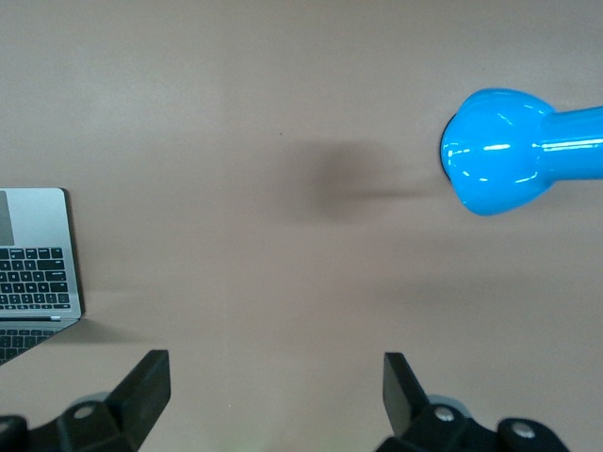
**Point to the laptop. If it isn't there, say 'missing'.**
<33, 273>

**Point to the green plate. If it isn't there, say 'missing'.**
missing

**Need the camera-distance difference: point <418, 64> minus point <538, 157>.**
24.5 cm

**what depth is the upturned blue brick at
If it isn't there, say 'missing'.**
missing

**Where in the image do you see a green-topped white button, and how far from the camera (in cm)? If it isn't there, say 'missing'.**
missing

